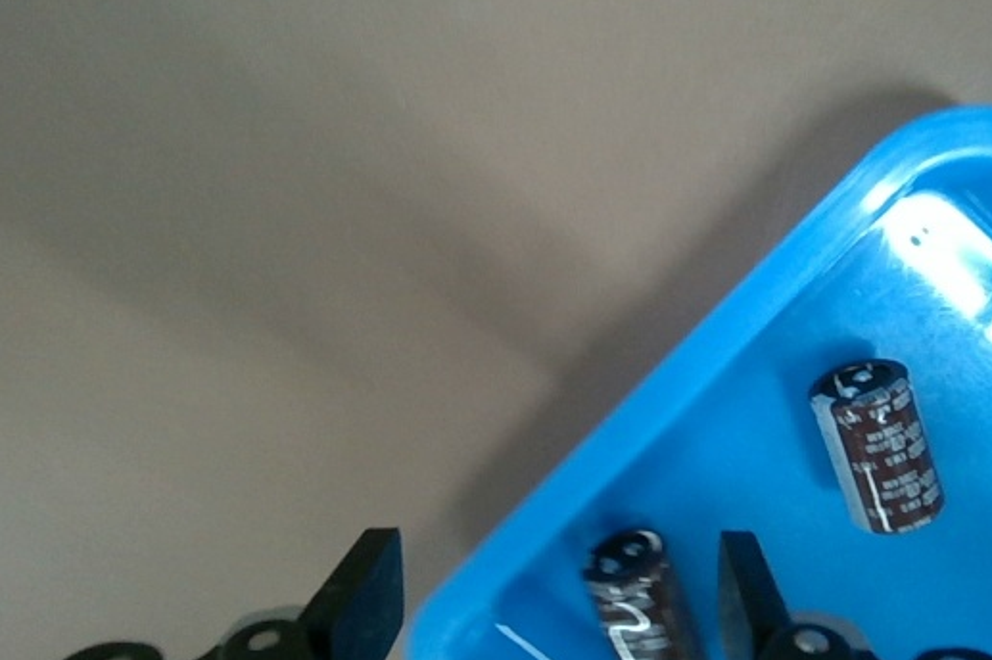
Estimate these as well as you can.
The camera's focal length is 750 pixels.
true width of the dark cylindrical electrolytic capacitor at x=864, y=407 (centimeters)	2.7
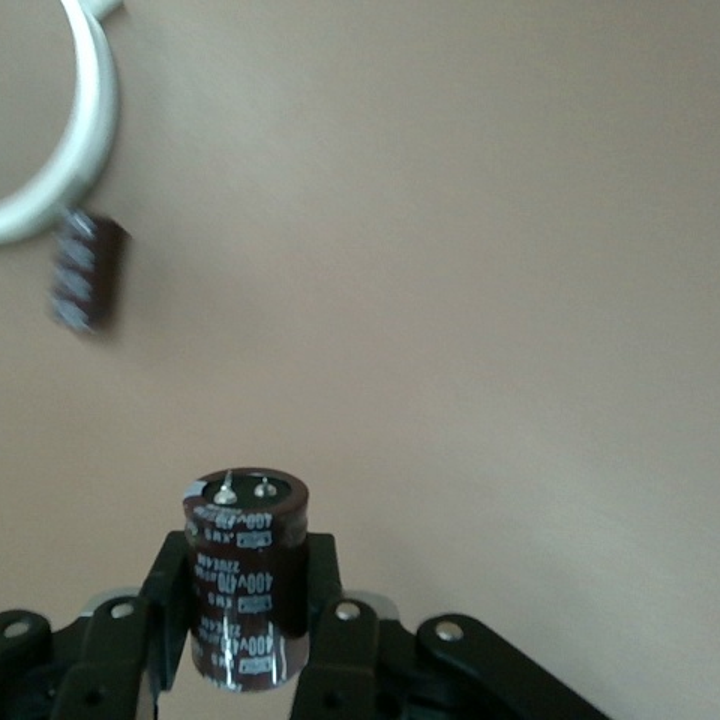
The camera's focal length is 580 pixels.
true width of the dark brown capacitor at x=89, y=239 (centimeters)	3.3
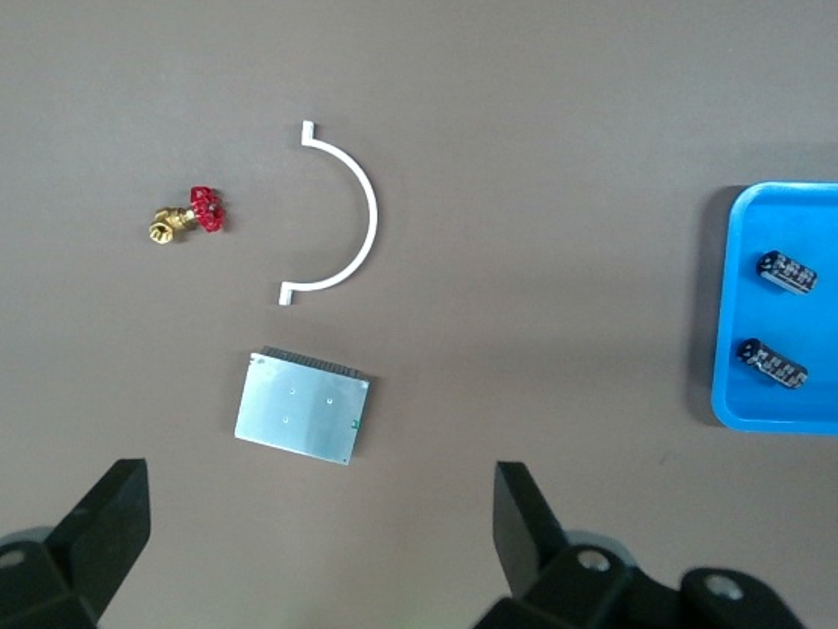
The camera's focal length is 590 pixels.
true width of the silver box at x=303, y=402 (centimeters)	12.9
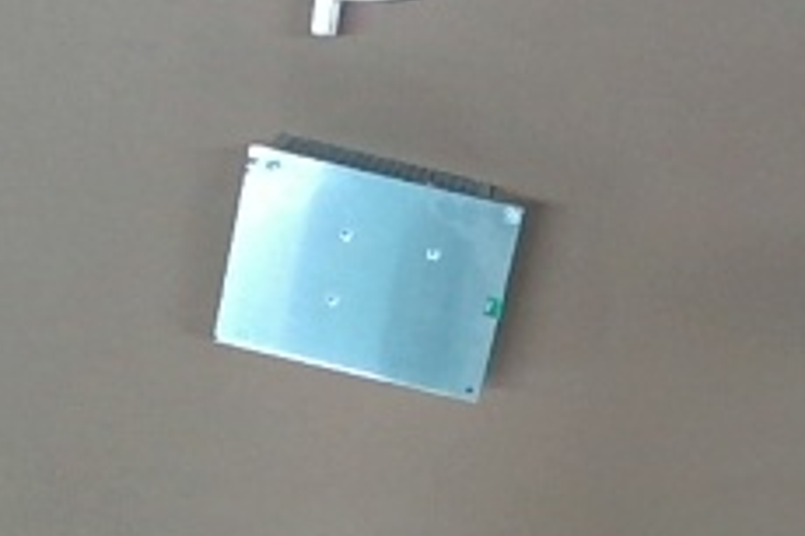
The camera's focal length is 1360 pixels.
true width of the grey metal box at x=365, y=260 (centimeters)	13.1
